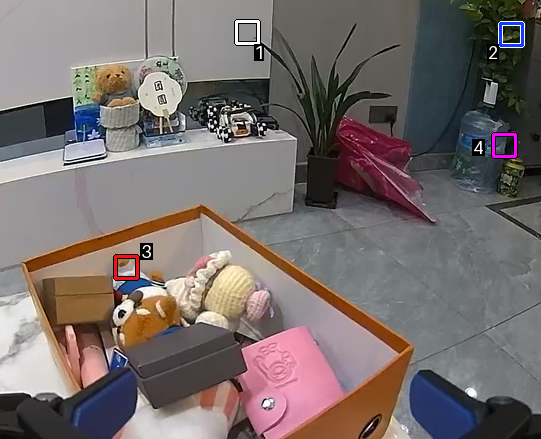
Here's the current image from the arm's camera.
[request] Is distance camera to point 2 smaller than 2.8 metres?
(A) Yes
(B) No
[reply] (A) Yes
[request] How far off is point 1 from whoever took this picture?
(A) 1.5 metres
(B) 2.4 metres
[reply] (A) 1.5 metres
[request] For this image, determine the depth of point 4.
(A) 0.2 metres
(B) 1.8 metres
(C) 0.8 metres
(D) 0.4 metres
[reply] (B) 1.8 metres
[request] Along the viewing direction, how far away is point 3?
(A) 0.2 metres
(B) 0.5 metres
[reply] (B) 0.5 metres
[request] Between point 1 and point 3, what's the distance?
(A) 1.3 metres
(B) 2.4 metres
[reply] (A) 1.3 metres
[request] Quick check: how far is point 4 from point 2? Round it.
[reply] 0.5 metres
